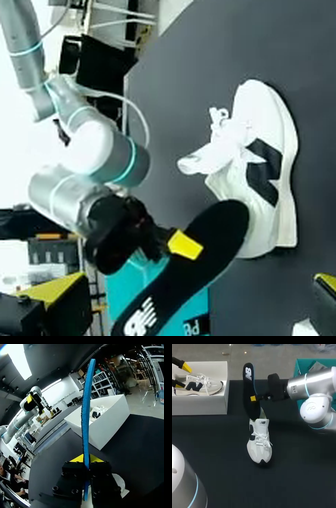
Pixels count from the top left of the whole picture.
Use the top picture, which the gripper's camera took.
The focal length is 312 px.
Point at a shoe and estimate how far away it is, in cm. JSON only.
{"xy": [257, 161], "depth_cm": 45.9}
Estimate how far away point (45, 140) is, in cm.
315.6
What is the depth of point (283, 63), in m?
0.502
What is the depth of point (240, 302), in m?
0.583
